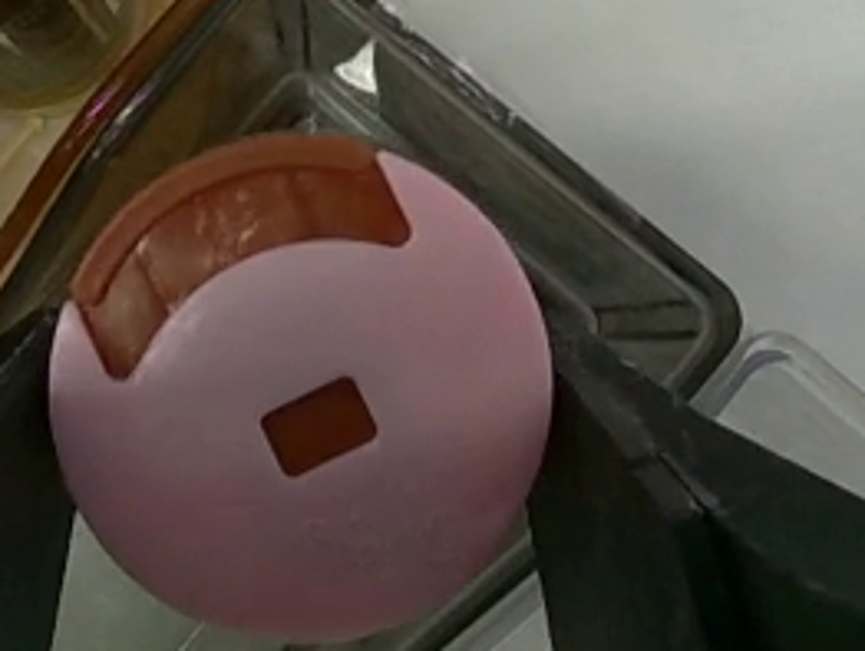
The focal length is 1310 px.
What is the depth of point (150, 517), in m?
0.115
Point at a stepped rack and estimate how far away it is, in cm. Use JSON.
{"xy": [18, 31], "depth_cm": 18.4}
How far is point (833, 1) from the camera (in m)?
0.233
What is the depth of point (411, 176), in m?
0.118
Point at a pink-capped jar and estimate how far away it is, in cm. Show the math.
Location: (302, 378)
Endpoints: (302, 137), (302, 642)
Size in pixels = 642 - 137 = 505 px
Actual size ~ 4.6 cm
Depth = focal length * actual size / size in pixels = 1310 * 4.6 / 505 = 11.9 cm
